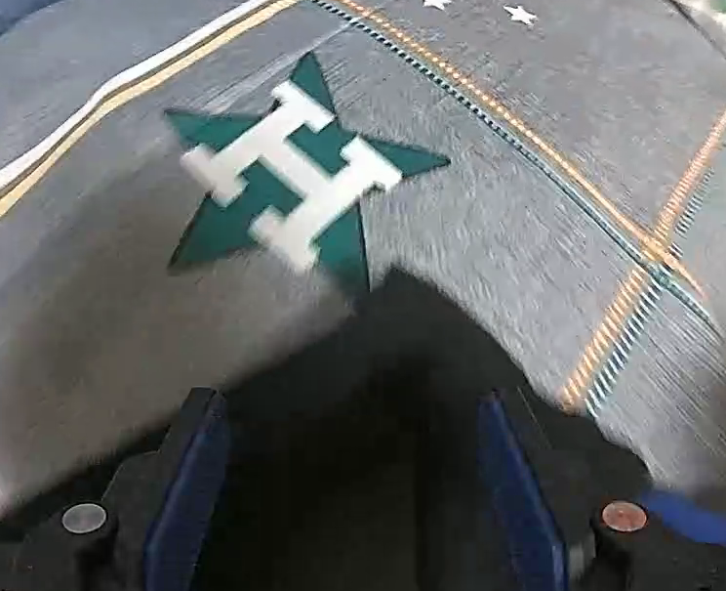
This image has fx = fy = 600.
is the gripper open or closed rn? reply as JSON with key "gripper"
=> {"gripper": "open"}
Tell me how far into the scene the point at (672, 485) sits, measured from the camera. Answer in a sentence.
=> Its depth is about 20.7 centimeters.
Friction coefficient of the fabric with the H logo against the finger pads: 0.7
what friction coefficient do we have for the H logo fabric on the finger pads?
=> The friction coefficient is 0.7.
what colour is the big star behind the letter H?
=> The big star is dark green.
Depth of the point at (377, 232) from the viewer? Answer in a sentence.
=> It's about 21.7 centimeters away.
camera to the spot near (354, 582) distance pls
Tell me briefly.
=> Roughly 16.7 centimeters.
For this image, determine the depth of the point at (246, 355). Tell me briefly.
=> Close to 18.8 centimeters.
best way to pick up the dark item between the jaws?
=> It looks like soft cloth, so pinch a raised fold and lift slowly so it doesn't drag the fabric underneath.
